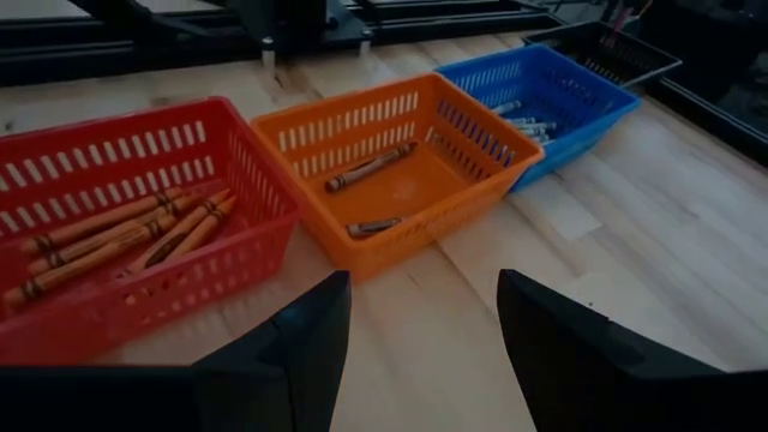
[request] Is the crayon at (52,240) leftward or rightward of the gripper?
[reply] left
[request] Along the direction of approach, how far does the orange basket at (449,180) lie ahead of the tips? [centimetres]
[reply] around 20.3 cm
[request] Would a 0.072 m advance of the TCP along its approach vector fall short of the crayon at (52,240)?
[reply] yes
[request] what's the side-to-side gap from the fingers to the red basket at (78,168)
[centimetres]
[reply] left by 18.3 cm
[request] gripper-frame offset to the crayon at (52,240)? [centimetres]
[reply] left by 19.4 cm, down by 3.0 cm, forward by 9.6 cm
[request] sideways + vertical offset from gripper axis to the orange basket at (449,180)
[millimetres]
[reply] right by 37 mm, down by 25 mm
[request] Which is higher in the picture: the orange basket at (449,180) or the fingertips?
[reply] the orange basket at (449,180)
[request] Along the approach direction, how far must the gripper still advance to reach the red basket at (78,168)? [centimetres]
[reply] around 11.3 cm
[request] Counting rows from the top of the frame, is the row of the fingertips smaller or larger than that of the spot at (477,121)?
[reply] larger
